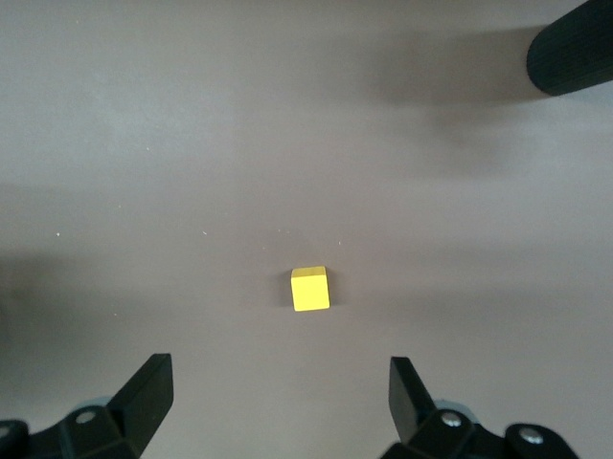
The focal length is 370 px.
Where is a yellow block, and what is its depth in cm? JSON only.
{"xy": [308, 288], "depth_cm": 50.9}
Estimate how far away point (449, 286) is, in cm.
55.8
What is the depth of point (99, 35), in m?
0.502
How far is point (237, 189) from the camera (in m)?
0.536
